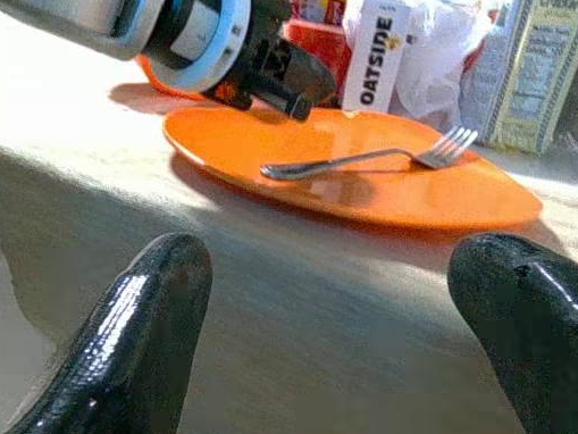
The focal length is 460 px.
Tell me the distance from the viewpoint to the point at (22, 275). I need it in cm.
Answer:
28.4
Which is closest to the camera between the point at (377, 408) and the point at (189, 318)?
Answer:
point at (189, 318)
I need to know: is the point at (102, 5) over 12 centimeters from the camera?
Answer:
yes
